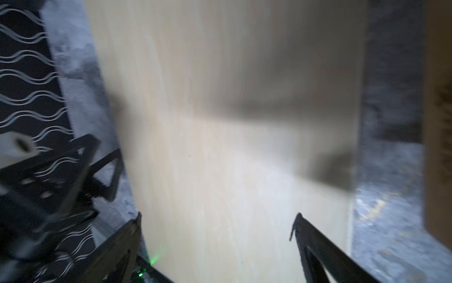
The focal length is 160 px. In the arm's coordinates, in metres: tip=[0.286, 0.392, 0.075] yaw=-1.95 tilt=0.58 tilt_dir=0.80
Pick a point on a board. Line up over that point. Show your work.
Board: at (233, 80)
Spot straight below the gripper: (256, 181)
Error right in the image ≈ -0.025 m
Error up in the image ≈ 0.085 m
Image right, in the arm's axes = (cos(yaw), sin(yaw)) = (cos(-1.95), sin(-1.95)) = (-0.370, -0.929)
Image up, in the arm's axes = (-sin(yaw), cos(yaw)) = (0.929, -0.370)
Move = error right × image right + error up × image up = -0.025 × (-0.370, -0.929) + 0.085 × (0.929, -0.370) = (0.088, -0.008) m
New position = tip + move = (0.286, 0.392) + (0.088, -0.008) = (0.374, 0.384) m
Distance to move = √(0.088² + (-0.008)²) = 0.088 m
Lined up already (within 0.02 m)? 0.088 ≥ 0.02, so no
